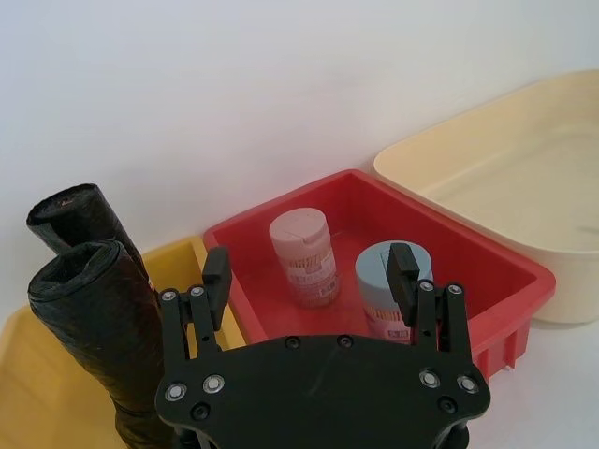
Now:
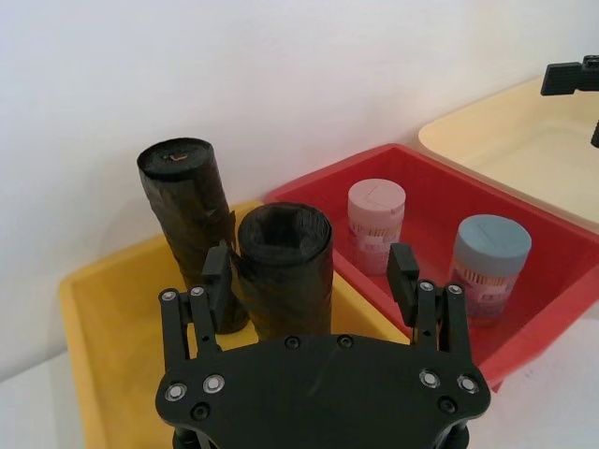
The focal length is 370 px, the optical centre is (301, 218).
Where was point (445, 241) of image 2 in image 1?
hidden
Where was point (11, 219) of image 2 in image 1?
out of view
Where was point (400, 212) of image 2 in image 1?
[319, 241]
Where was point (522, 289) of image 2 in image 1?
hidden
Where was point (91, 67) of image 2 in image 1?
[26, 132]
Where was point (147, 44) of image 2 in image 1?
[75, 106]
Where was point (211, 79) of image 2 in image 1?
[141, 129]
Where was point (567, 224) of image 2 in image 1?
[495, 247]
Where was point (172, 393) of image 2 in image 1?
on the gripper
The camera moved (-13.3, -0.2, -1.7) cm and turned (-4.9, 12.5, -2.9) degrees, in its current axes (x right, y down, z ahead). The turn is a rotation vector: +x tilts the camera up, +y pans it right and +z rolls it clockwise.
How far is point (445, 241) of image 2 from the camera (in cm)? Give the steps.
In image 1: hidden, so can't triangulate
Depth ≈ 36.8 cm
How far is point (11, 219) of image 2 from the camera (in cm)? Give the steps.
In image 1: out of view, so can't triangulate
Depth ≈ 25.3 cm
